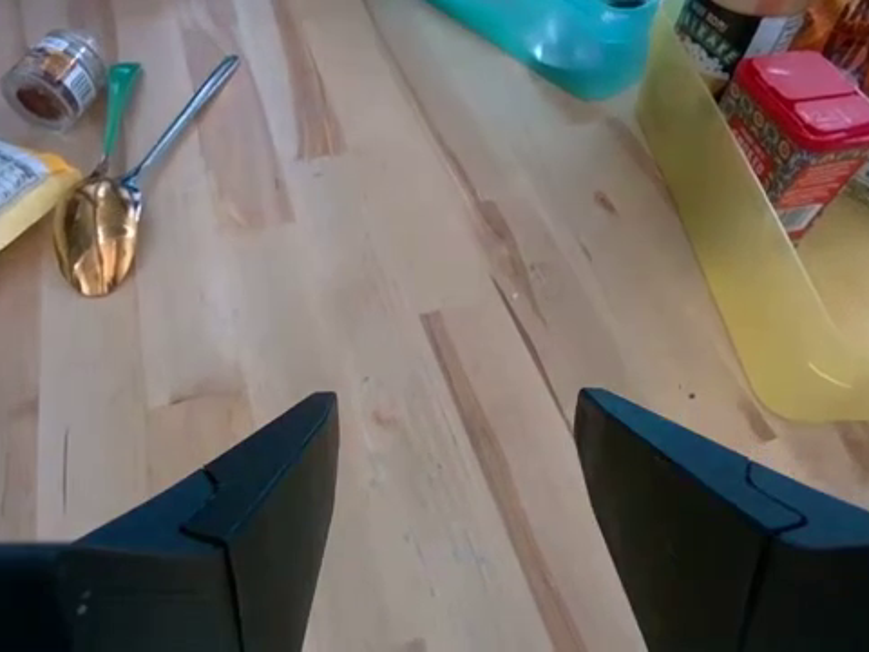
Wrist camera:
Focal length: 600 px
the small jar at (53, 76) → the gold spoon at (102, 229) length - 11.4 centimeters
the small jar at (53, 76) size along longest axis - 6.5 centimeters
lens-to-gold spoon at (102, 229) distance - 30.4 centimeters
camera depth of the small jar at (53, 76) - 34.2 centimeters
